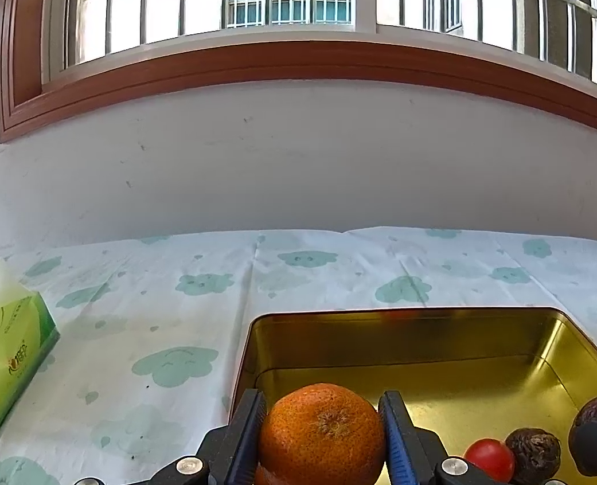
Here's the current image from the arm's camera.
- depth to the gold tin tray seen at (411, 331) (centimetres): 22.8
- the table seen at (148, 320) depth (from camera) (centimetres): 30.1
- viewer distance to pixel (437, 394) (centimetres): 20.9
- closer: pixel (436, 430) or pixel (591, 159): pixel (436, 430)
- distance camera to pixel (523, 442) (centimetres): 14.0
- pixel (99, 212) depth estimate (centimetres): 61.9
